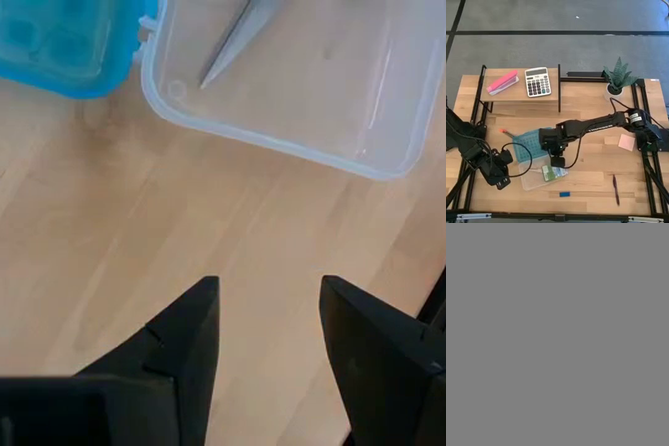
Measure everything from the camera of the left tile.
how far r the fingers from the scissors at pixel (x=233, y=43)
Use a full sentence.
The distance separating the scissors at pixel (x=233, y=43) from the fingertips is 5.4 inches.
